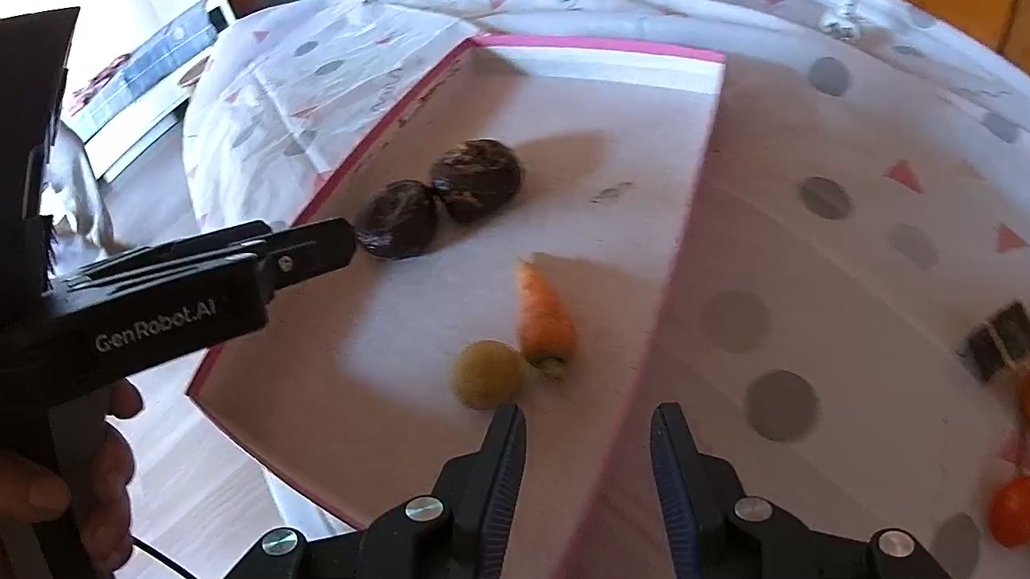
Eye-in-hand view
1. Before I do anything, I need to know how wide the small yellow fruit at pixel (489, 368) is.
2.6 cm
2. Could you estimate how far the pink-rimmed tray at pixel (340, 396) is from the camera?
19.3 cm
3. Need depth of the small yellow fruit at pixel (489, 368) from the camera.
17.1 cm
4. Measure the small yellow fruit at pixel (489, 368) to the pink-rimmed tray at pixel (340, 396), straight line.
8.0 cm
